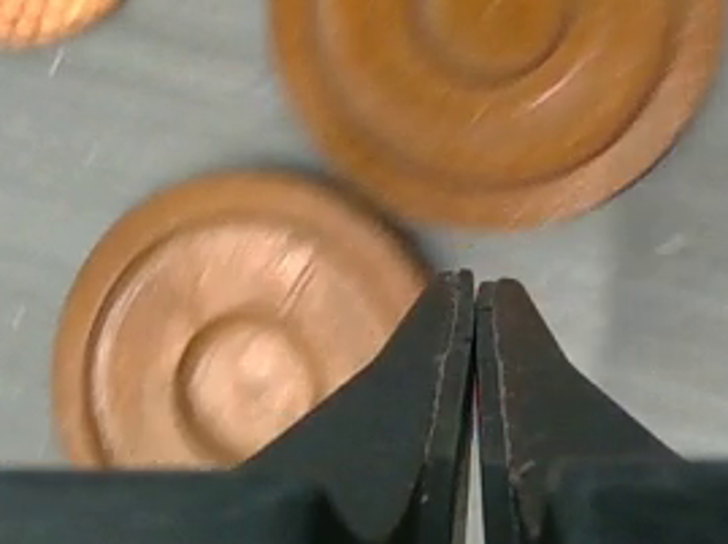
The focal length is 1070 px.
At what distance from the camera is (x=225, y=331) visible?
0.906 feet

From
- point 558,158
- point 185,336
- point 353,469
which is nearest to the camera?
point 353,469

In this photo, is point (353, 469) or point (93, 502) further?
point (353, 469)

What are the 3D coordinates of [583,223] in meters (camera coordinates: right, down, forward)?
(0.052, -0.012, 0.247)

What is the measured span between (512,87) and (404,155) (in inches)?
1.19

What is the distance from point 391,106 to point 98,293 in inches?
3.60

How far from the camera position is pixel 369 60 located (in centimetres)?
25.4

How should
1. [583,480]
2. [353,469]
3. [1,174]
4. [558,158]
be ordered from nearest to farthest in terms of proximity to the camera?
[583,480], [353,469], [558,158], [1,174]

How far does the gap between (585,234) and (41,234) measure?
5.89 inches

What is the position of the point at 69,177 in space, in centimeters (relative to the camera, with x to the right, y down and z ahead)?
(-7.9, -2.6, 29.7)

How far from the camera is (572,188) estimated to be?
9.32 inches

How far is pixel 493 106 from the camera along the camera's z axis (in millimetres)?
243

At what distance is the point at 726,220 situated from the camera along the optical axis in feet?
0.770

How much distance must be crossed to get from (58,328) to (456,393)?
0.725ft

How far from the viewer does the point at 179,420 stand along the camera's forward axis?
281 mm

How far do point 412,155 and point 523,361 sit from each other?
14.8 centimetres

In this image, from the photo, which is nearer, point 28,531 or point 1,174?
point 28,531

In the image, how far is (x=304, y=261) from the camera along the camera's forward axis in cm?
26.3

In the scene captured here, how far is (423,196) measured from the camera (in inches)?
9.81

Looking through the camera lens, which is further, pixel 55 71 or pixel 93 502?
pixel 55 71

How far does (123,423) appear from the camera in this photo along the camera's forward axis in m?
0.285

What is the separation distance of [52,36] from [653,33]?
161 mm

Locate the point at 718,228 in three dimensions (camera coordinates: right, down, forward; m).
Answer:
(0.081, -0.010, 0.235)
